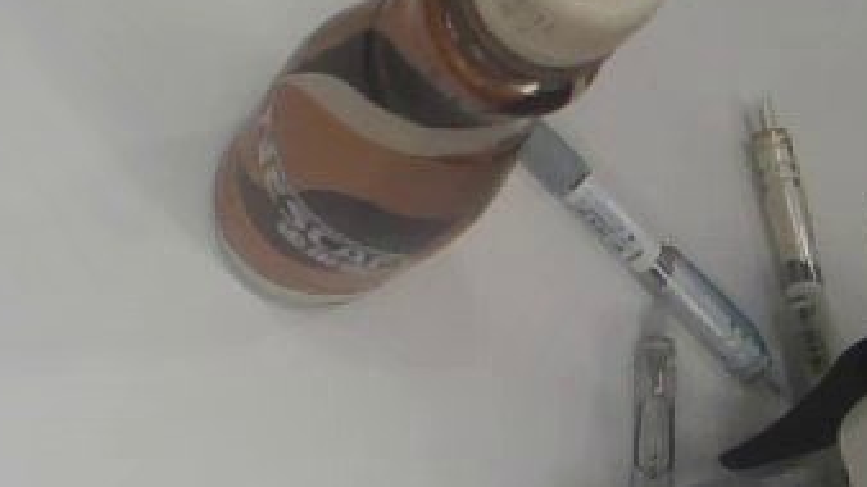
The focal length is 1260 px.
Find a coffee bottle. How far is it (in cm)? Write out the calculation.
Pixel: (383, 142)
Endpoints: (368, 2), (516, 151)
Size in the image = sqrt((516 - 368)^2 + (151 - 2)^2) = 210 px
Real size: about 4.3 cm
Depth = focal length * real size / size in the image = 1260 * 4.3 / 210 = 25.8 cm
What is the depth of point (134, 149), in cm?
34.8
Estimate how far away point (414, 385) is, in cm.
36.4
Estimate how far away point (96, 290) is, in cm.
33.8
